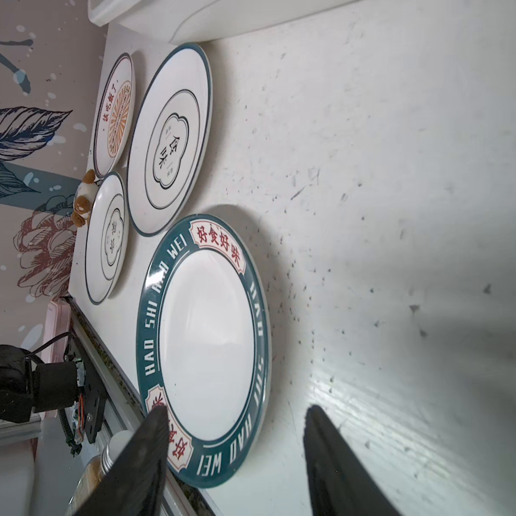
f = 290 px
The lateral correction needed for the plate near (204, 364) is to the left.
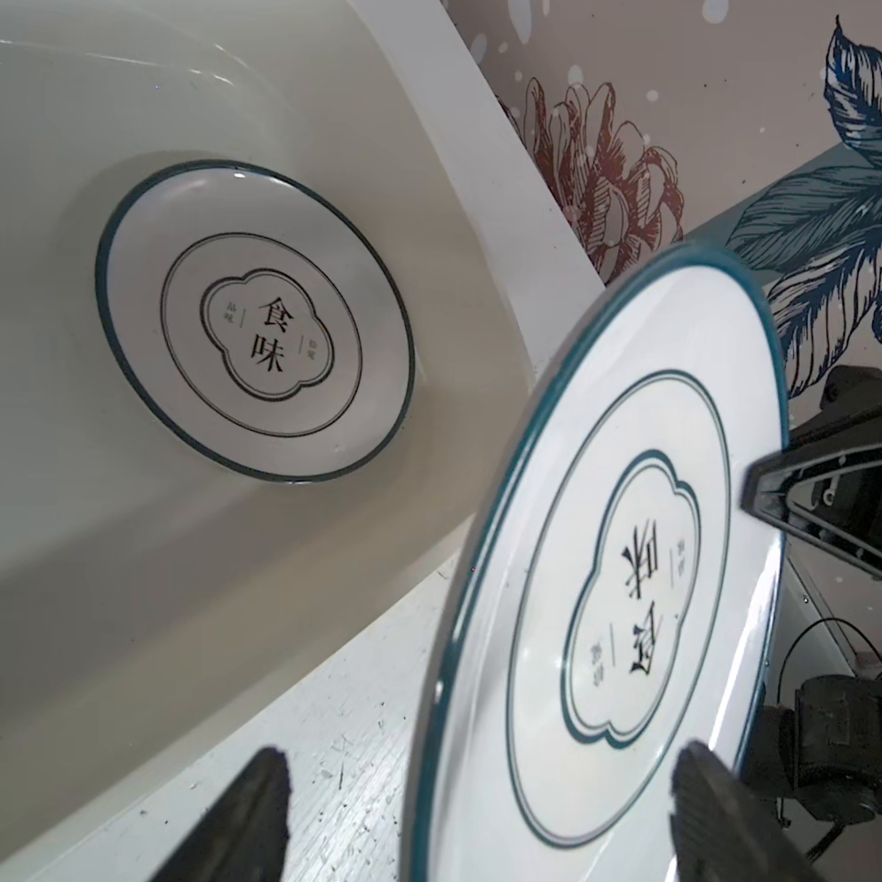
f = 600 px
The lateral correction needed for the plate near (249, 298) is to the left.
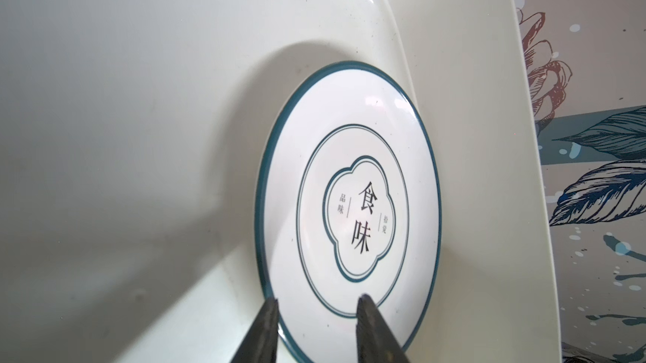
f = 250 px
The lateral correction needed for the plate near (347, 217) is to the right.
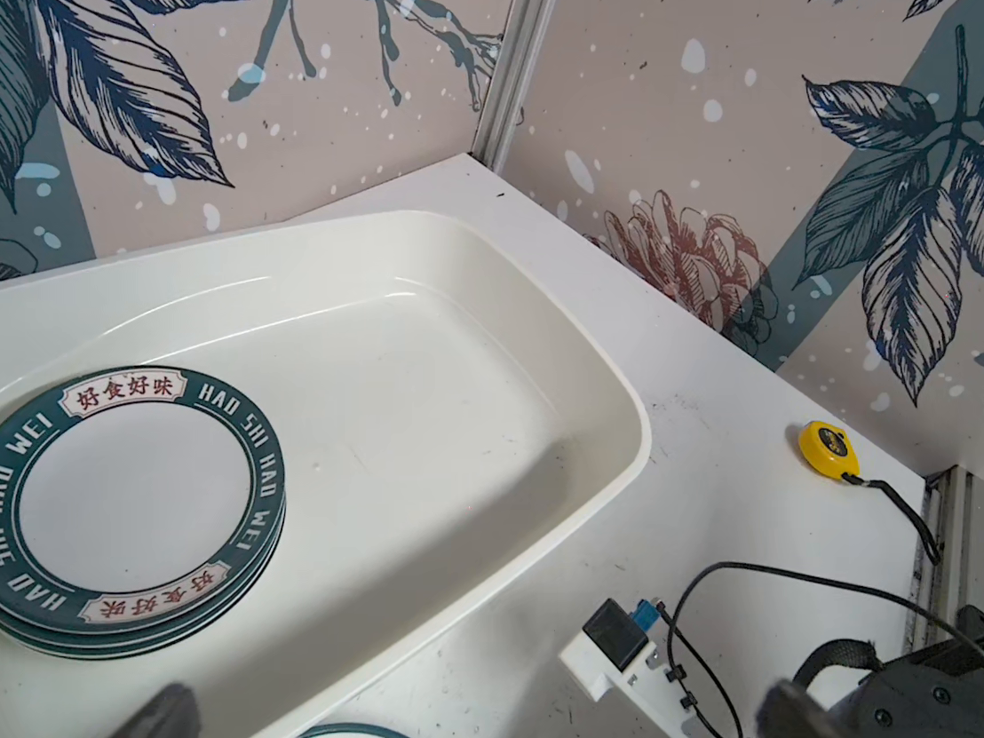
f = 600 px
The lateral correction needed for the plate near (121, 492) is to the left.
